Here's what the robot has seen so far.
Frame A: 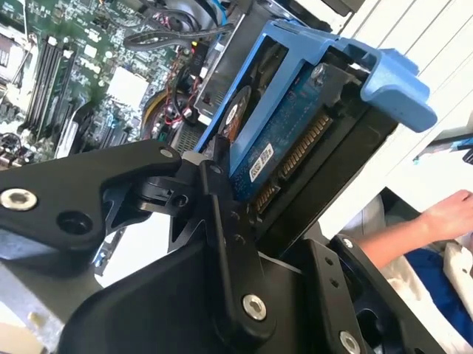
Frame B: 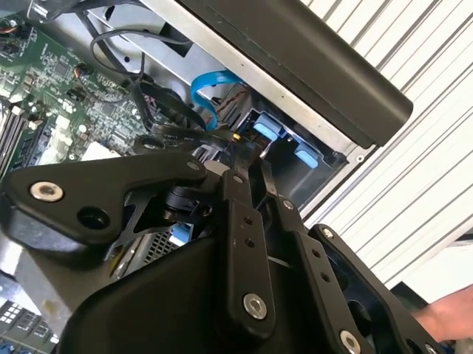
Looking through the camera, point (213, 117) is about 226mm away.
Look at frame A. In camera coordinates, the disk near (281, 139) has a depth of 112mm.
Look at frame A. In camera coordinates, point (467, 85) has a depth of 417mm.
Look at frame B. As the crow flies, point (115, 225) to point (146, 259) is 209mm.
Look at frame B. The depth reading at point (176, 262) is 76mm.
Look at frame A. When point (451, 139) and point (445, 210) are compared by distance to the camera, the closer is point (451, 139).
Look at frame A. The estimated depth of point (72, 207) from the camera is 68mm.
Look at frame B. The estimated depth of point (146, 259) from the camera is 263mm.
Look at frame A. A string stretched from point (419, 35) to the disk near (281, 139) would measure 393mm.
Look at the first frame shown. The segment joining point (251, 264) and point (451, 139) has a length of 589mm.
